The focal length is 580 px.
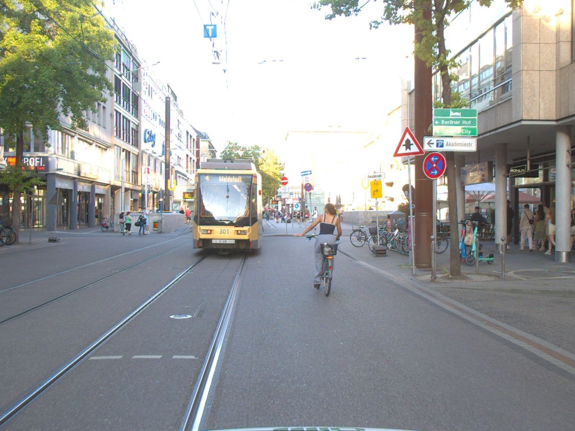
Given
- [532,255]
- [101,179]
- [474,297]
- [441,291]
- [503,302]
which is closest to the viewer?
[503,302]

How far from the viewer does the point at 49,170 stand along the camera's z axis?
135ft

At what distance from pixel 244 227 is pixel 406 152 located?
267 inches

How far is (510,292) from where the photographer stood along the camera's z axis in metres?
11.6

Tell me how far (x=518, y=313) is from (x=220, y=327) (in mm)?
4812

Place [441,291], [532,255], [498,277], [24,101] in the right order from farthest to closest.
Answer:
[24,101] > [532,255] > [498,277] > [441,291]

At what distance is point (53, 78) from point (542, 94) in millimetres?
16972

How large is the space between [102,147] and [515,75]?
145 ft

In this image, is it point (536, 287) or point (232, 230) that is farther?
point (232, 230)

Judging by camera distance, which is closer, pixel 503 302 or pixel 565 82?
pixel 503 302

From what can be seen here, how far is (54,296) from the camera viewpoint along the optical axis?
35.5ft

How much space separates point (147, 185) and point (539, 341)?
6587 cm

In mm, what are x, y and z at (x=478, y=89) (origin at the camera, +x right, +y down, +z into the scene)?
(6668, -4186, 20236)

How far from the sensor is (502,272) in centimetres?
1475

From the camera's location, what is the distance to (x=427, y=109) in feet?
54.3

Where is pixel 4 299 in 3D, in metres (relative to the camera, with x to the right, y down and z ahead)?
(-5.10, 1.44, 10.49)

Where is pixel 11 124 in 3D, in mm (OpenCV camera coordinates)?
(-10963, -3454, 23058)

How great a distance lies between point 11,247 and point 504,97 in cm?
1948

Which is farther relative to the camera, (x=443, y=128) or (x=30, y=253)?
(x=30, y=253)

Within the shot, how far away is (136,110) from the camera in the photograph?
68300 millimetres

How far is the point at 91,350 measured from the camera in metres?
6.58

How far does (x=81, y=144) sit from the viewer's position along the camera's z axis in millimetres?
47855

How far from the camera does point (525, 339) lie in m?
7.46
